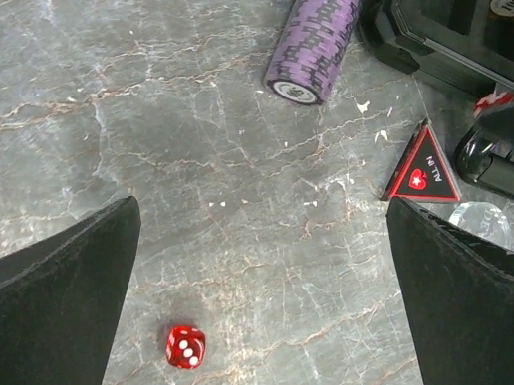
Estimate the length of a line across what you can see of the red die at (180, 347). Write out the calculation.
Physical size ≈ 2.0 cm
Opposite edges: (166, 347), (204, 347)
Size in the image = 204 - 166 = 38 px
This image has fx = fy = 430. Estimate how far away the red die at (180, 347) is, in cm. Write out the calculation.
Distance = focal length * physical size / size in the image = 430 * 2.0 / 38 = 22.6 cm
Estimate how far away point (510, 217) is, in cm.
34.1
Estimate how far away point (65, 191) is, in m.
0.227
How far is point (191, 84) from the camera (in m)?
0.256
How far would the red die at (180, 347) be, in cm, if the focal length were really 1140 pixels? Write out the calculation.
Distance = focal length * physical size / size in the image = 1140 * 2.0 / 38 = 60.0 cm
